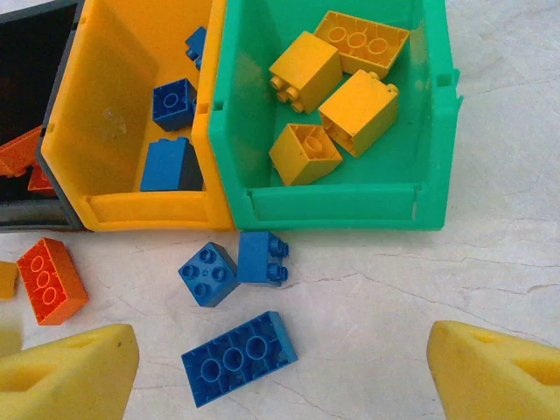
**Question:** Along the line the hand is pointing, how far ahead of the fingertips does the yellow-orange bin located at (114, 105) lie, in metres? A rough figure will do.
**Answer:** about 0.21 metres

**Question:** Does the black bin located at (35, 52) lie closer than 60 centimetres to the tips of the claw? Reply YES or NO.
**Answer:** YES

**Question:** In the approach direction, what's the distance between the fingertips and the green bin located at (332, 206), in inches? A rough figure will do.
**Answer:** about 4 inches

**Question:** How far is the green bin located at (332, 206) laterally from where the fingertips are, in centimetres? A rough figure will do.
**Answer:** 3 centimetres right

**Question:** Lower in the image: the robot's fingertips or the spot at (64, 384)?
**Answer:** the spot at (64, 384)

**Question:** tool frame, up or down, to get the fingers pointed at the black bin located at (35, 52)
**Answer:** up

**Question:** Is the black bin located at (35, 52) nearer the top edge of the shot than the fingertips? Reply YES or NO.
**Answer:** YES

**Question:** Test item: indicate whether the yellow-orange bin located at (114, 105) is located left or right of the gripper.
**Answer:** left

